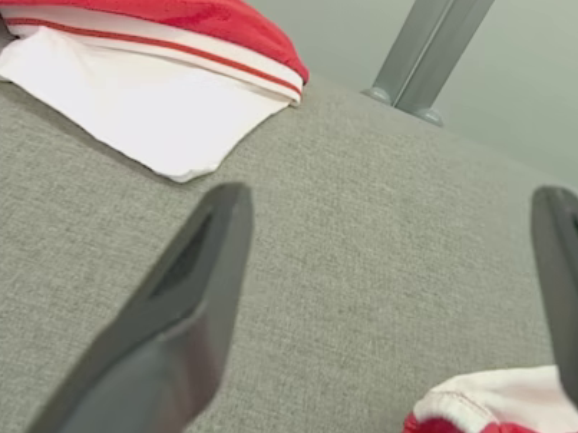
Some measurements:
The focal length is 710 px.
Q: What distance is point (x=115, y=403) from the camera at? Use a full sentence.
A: The camera is separated from point (x=115, y=403) by 7.4 centimetres.
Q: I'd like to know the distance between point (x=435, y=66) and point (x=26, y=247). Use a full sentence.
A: The estimated distance from point (x=26, y=247) to point (x=435, y=66) is 58.6 centimetres.
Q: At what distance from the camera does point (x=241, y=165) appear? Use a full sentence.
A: The distance from the camera to point (x=241, y=165) is 33.0 centimetres.
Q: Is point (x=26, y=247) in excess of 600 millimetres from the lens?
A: no
